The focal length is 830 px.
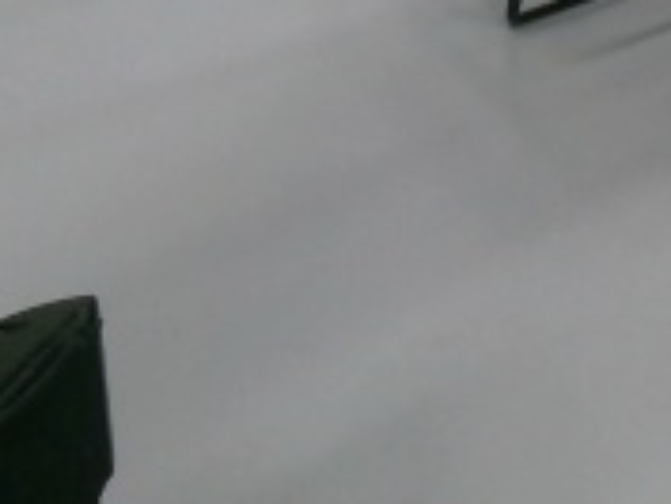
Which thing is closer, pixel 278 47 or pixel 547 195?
pixel 547 195

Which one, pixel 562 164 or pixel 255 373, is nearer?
pixel 255 373

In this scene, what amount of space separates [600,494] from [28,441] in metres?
0.13

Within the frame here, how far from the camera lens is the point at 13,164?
22.8 cm

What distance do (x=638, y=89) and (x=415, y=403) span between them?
0.464 feet

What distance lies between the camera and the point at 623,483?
17.5cm

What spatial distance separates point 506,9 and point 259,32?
8.6cm

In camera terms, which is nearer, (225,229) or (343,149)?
(225,229)

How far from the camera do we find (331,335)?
19.6 centimetres

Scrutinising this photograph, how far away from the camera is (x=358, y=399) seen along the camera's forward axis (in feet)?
0.61

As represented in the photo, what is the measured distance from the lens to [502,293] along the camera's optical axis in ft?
0.68

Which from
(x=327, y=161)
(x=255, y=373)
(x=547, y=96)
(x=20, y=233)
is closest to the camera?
(x=255, y=373)

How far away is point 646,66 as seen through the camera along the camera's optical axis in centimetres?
27.2

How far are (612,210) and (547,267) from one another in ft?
0.10

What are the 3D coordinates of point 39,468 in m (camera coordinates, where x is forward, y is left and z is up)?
(0.077, 0.028, -0.020)

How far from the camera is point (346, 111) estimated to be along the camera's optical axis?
249 mm

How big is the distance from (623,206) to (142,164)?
0.442 ft

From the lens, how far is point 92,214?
0.22 meters

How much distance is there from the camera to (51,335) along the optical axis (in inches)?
3.30

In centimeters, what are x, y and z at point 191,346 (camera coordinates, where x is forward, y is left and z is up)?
(19.2, 3.3, -2.2)

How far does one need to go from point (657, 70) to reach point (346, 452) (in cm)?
17.5

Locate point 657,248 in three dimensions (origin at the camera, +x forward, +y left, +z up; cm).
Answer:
(22.0, -8.7, 0.1)

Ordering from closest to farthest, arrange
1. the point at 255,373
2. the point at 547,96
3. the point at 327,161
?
the point at 255,373 → the point at 327,161 → the point at 547,96
